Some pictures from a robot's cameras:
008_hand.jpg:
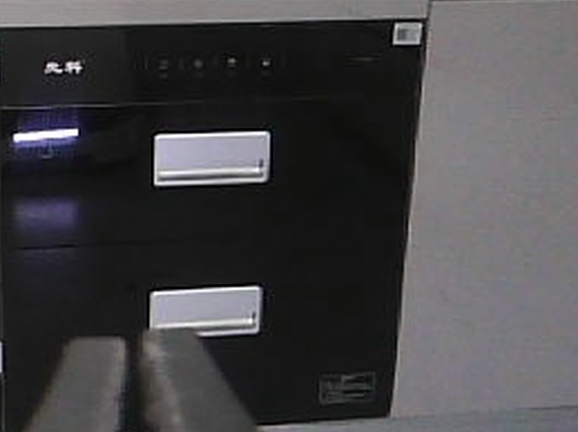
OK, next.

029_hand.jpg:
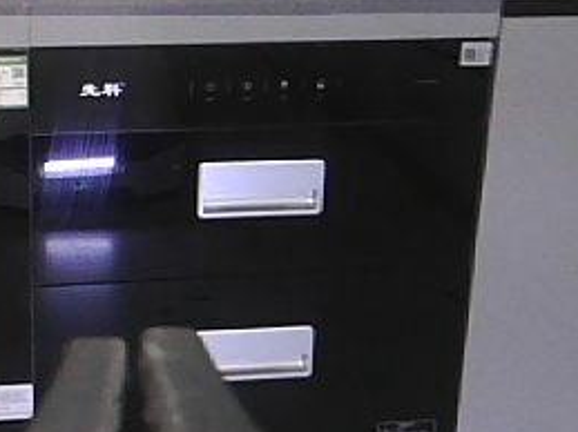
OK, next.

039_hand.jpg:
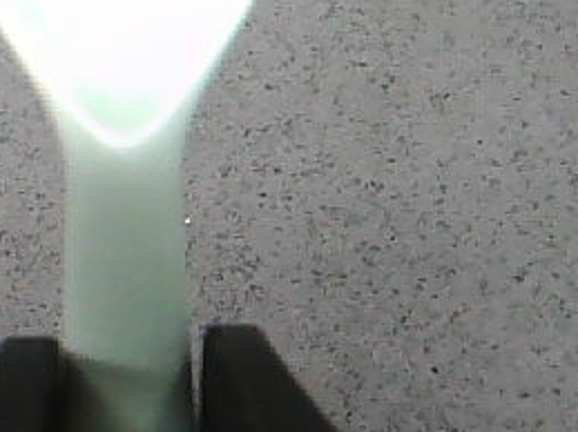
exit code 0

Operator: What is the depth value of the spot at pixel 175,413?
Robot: 0.12 m
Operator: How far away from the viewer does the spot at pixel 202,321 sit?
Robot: 0.39 m
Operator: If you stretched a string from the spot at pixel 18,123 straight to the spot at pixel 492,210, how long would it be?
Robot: 0.18 m
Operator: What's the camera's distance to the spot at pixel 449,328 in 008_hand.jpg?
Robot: 1.73 m
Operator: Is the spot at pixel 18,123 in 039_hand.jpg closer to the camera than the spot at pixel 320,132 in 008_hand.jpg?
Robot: yes
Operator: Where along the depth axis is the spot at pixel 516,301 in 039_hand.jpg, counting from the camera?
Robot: 0.41 m
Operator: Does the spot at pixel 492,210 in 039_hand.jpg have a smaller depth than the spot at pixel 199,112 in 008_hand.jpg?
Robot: yes
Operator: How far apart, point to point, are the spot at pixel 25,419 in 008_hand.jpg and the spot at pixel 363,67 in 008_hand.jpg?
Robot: 0.69 m
